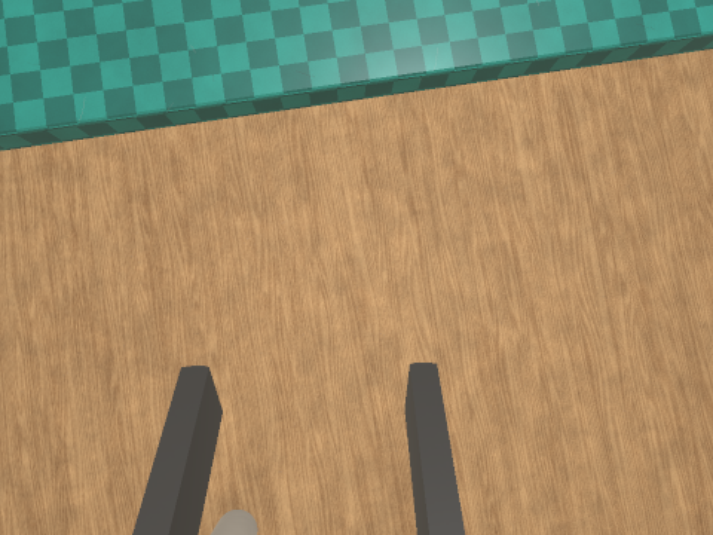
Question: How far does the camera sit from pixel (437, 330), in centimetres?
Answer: The camera is 118.6 centimetres from pixel (437, 330).

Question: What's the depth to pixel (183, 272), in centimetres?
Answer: Depth: 118.7 centimetres.

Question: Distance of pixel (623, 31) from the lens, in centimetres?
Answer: Pixel (623, 31) sits about 37.4 centimetres away.

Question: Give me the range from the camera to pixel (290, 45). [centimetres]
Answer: Pixel (290, 45) sits about 36.8 centimetres away.

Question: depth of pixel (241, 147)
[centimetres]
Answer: It's roughly 121.7 centimetres from the lens.

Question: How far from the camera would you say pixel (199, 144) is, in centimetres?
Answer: It's 121.5 centimetres away.

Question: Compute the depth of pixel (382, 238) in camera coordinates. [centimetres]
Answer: I'd say 120.3 centimetres.

